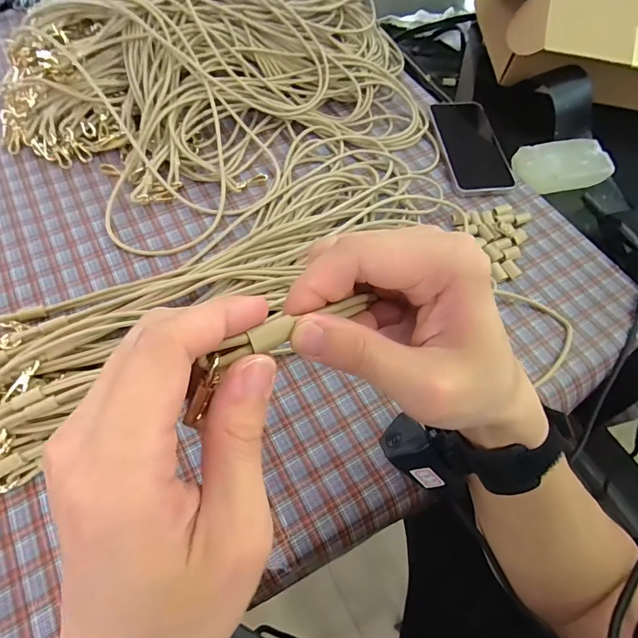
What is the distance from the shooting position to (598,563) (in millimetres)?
286

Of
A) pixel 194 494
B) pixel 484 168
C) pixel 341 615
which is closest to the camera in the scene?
pixel 194 494

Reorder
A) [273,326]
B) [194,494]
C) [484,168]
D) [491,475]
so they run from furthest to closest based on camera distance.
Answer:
[484,168] → [491,475] → [273,326] → [194,494]

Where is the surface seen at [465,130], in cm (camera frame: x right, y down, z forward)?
(18.8, -24.1, 51.5)

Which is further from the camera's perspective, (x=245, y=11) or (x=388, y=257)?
(x=245, y=11)

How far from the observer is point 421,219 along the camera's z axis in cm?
44.0

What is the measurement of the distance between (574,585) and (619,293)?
27.3cm

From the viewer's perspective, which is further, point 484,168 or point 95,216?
point 484,168

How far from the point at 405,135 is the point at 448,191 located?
0.328 feet

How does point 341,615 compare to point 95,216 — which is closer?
point 95,216

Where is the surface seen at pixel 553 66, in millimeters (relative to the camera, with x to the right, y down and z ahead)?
(307, -330, 528)

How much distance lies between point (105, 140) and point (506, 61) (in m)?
0.536

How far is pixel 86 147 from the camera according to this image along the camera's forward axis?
1.504ft

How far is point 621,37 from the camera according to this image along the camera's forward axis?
0.562 metres

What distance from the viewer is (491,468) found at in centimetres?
23.9

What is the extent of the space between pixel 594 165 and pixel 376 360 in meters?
0.518

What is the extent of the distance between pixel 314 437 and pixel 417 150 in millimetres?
374

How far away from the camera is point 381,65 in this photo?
0.542 meters

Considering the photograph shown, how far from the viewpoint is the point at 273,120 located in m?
0.504

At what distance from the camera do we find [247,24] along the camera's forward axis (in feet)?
1.589

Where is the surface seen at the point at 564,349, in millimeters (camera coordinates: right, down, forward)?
(227, 28, 372)

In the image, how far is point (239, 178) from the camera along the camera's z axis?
18.23 inches

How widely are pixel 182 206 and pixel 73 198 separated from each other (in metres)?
0.115
